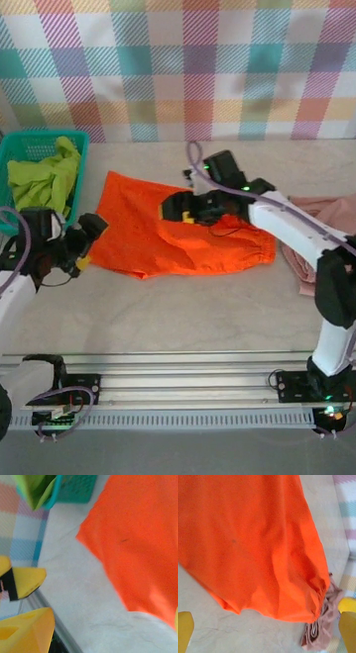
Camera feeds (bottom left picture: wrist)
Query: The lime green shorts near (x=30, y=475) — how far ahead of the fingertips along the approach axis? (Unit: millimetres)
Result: Looking down the gripper's axis, the fingertips are behind the lime green shorts near (x=30, y=475) by 242 mm.
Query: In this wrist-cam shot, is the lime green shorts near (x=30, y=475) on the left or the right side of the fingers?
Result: The lime green shorts near (x=30, y=475) is positioned to the gripper's left.
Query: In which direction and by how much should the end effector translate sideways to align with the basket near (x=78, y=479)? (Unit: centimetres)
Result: For the fingers to line up with the basket near (x=78, y=479), the hand should shift 7.1 cm to the left.
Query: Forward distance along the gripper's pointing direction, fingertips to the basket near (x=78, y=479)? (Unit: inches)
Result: Along the gripper's pointing direction, the basket near (x=78, y=479) lies ahead of the fingertips by 11.8 in.
